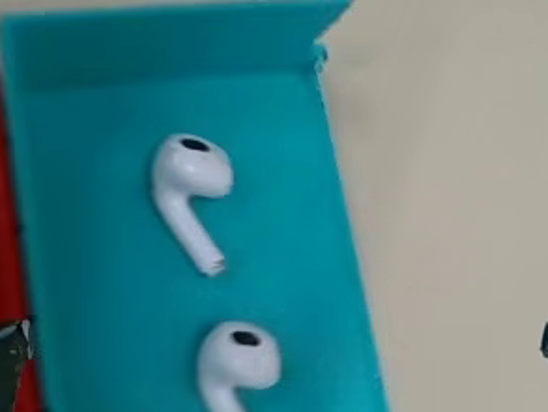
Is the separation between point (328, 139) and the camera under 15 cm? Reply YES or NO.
NO

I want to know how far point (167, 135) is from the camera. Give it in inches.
8.2 in

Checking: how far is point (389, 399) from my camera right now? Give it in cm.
20.8 cm

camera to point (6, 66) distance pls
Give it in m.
0.178 m

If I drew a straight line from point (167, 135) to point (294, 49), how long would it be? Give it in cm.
4.3 cm

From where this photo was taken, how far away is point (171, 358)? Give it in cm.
19.3 cm

